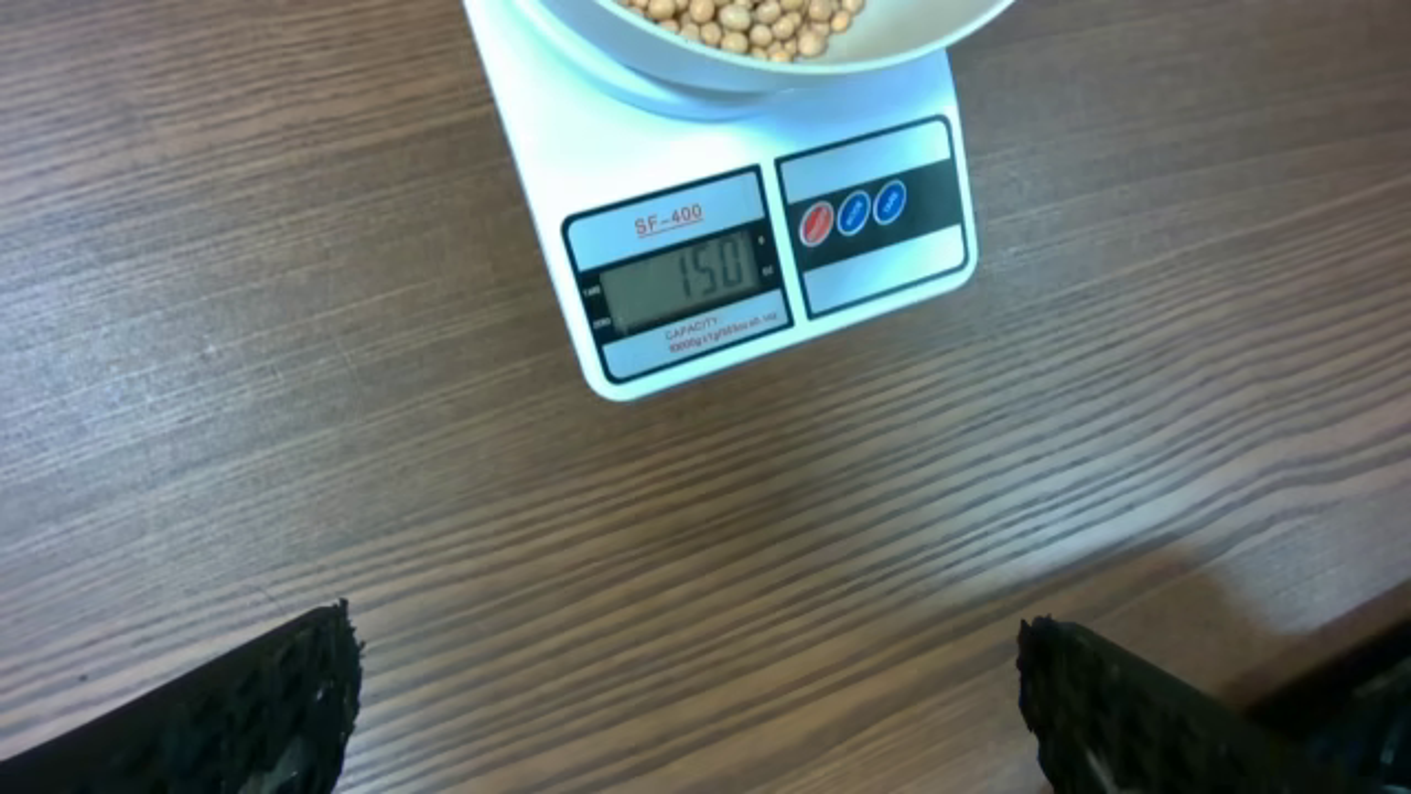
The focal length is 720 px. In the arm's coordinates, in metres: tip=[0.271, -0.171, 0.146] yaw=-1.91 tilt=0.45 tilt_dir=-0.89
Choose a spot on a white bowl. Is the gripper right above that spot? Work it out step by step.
White bowl: pixel (684, 65)
Going straight down, the gripper lands at: (590, 460)
Gap right in the image ≈ 0.013 m
Gap up in the image ≈ 0.102 m
Image right, in the arm's axes = (cos(yaw), sin(yaw)) = (cos(-1.91), sin(-1.91)) = (-0.333, -0.943)
Image up, in the arm's axes = (-sin(yaw), cos(yaw)) = (0.943, -0.333)
Move = gap right · image right + gap up · image up = 0.013 · (-0.333, -0.943) + 0.102 · (0.943, -0.333) = (0.092, -0.046) m
New position = tip + move = (0.271, -0.171) + (0.092, -0.046) = (0.363, -0.217) m
Distance to move = √(0.092² + (-0.046)²) = 0.103 m
Lined up (within 0.02 m)? 0.103 ≥ 0.02, so no
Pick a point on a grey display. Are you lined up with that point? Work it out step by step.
Grey display: pixel (684, 279)
Going straight down, the gripper lands at: (590, 460)
Gap right in the image ≈ 0.029 m
Gap up in the image ≈ 0.062 m
Image right, in the arm's axes = (cos(yaw), sin(yaw)) = (cos(-1.91), sin(-1.91)) = (-0.333, -0.943)
Image up, in the arm's axes = (-sin(yaw), cos(yaw)) = (0.943, -0.333)
Move = gap right · image right + gap up · image up = 0.029 · (-0.333, -0.943) + 0.062 · (0.943, -0.333) = (0.049, -0.048) m
New position = tip + move = (0.271, -0.171) + (0.049, -0.048) = (0.320, -0.219) m
Distance to move = √(0.049² + (-0.048)²) = 0.069 m
Lined up (within 0.02 m)? 0.069 ≥ 0.02, so no
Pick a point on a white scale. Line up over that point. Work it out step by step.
White scale: pixel (752, 223)
Going straight down, the gripper lands at: (590, 460)
Gap right in the image ≈ 0.051 m
Gap up in the image ≈ 0.081 m
Image right, in the arm's axes = (cos(yaw), sin(yaw)) = (cos(-1.91), sin(-1.91)) = (-0.333, -0.943)
Image up, in the arm's axes = (-sin(yaw), cos(yaw)) = (0.943, -0.333)
Move = gap right · image right + gap up · image up = 0.051 · (-0.333, -0.943) + 0.081 · (0.943, -0.333) = (0.059, -0.075) m
New position = tip + move = (0.271, -0.171) + (0.059, -0.075) = (0.330, -0.246) m
Distance to move = √(0.059² + (-0.075)²) = 0.095 m
Lined up before the move (within 0.02 m)? 0.095 ≥ 0.02, so no
